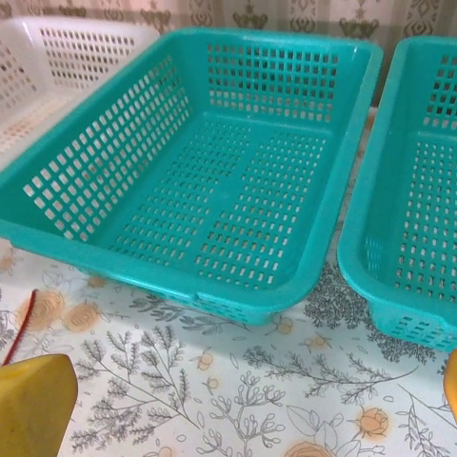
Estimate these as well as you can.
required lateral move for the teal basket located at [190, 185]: Left
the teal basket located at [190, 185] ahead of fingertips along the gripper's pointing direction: 336 mm
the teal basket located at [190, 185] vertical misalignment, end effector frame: 63 mm down
